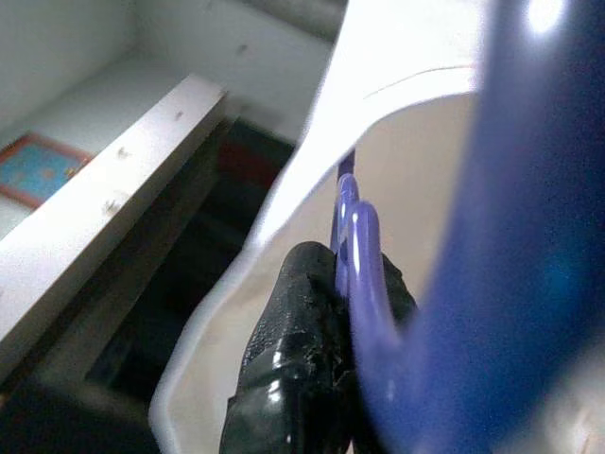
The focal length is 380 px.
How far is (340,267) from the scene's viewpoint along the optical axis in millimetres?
83

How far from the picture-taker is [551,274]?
88 mm

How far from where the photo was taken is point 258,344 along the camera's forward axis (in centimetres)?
6.3

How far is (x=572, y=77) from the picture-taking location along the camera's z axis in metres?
0.09

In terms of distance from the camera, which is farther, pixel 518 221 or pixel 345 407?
pixel 518 221

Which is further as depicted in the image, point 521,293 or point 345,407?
point 521,293

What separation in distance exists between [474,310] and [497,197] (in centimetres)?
3.0

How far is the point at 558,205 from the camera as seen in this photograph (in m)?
0.09

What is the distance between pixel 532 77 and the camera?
98 mm

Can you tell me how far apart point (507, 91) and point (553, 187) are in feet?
0.11

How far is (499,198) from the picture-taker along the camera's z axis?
9.8cm

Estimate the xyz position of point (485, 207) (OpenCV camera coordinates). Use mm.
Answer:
(48, -4, 101)

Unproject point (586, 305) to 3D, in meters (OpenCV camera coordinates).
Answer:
(0.065, 0.019, 0.088)

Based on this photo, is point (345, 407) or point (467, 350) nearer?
point (345, 407)

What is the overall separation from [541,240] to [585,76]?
0.122ft

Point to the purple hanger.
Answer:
(364, 284)

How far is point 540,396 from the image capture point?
8.8 cm
